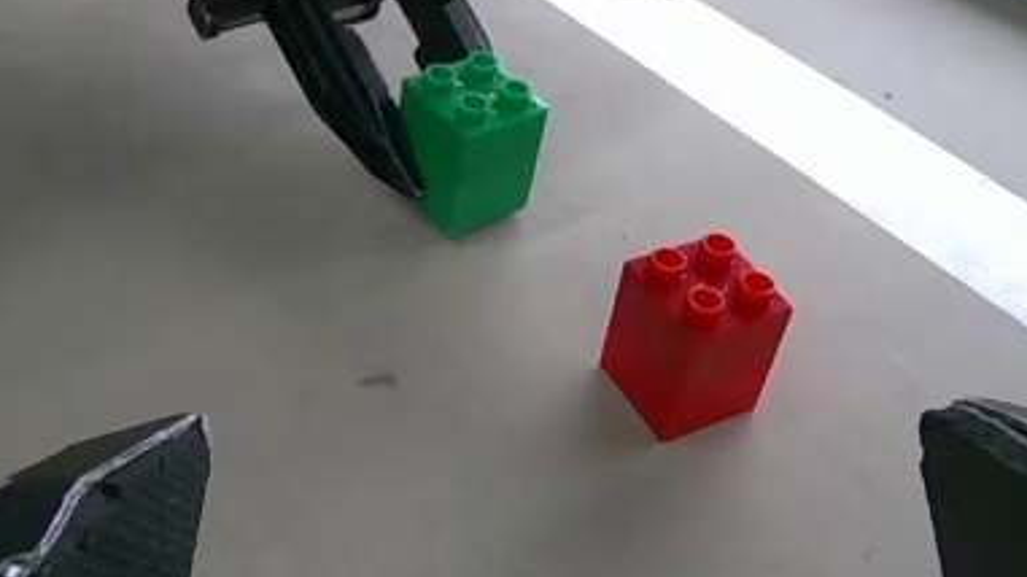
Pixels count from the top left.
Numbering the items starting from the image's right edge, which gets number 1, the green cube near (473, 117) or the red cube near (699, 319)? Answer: The red cube
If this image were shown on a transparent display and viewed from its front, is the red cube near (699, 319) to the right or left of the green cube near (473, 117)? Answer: Right
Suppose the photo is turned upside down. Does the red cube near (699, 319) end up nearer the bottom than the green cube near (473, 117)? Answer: No
